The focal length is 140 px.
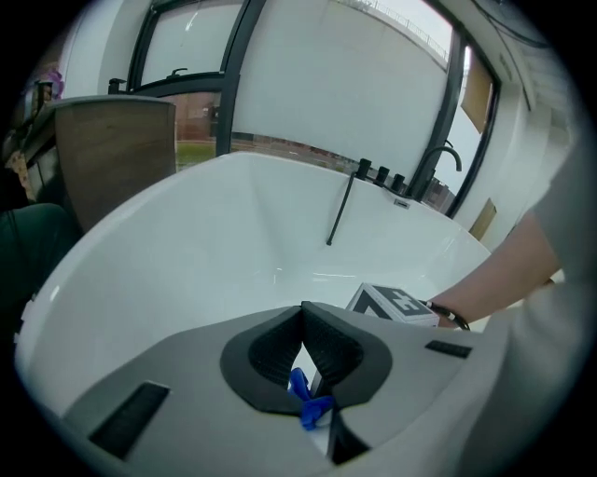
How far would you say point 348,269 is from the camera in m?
0.571

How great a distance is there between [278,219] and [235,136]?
2.074ft

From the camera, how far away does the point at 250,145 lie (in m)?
0.699

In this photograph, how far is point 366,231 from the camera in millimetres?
484

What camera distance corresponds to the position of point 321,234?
0.477 metres

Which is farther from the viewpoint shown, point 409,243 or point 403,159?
point 403,159

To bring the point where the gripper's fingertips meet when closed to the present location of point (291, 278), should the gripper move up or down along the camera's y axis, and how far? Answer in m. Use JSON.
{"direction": "down", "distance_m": 0.108}

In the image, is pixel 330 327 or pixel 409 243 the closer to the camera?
pixel 330 327

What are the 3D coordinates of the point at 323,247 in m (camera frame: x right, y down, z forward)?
(0.086, 0.037, 0.506)

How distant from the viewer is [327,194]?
0.411 m

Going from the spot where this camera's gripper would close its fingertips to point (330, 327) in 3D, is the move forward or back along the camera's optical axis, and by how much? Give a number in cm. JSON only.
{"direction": "back", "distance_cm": 3.9}

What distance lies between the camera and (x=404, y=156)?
0.757 m

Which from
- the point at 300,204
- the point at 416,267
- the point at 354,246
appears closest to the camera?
the point at 300,204

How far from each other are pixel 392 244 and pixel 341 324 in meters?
0.581

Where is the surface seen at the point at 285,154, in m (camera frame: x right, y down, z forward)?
(-0.081, -0.487, 0.747)

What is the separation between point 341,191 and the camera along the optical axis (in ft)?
1.345

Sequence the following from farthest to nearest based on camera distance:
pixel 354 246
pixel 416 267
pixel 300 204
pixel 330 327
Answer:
pixel 416 267 > pixel 354 246 > pixel 300 204 > pixel 330 327

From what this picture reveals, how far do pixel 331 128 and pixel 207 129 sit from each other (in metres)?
0.720

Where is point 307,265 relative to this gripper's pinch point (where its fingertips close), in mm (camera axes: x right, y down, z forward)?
(22, 60, 434)

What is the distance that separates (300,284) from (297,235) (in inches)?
8.09

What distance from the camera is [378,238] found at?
1.654 ft

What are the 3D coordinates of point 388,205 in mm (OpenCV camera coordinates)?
(313, -113, 441)

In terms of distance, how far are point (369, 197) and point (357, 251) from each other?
0.210 meters

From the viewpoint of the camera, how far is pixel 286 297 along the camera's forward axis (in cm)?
50.2

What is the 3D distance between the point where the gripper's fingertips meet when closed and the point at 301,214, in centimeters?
35.1

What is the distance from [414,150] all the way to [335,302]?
1.113 meters

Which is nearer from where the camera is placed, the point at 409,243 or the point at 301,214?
the point at 301,214
